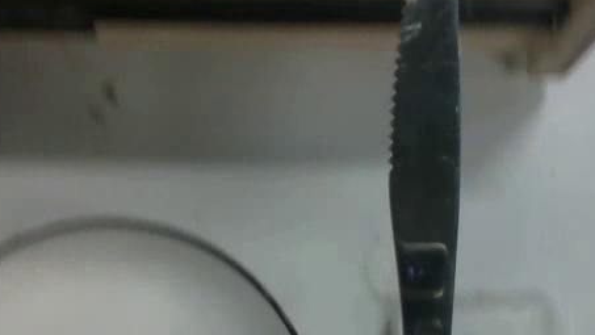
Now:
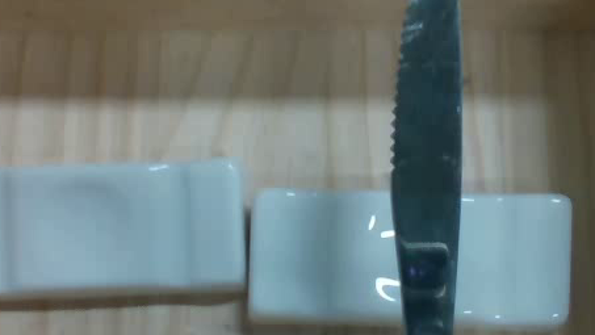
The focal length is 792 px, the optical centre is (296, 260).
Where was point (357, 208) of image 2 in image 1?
out of view
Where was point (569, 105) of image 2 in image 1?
out of view
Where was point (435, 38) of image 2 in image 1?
moved
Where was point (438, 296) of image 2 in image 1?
moved
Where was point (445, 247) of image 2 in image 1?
moved
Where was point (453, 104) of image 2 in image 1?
moved
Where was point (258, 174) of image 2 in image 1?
out of view
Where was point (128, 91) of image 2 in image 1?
out of view
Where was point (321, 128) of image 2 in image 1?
out of view
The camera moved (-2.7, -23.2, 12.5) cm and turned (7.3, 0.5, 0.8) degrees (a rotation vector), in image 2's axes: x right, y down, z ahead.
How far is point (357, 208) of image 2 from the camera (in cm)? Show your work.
Same point in image 1: out of view, so can't triangulate
Estimated depth ≈ 25.2 cm
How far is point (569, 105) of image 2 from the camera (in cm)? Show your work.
Same point in image 1: out of view, so can't triangulate
Estimated depth ≈ 28.1 cm
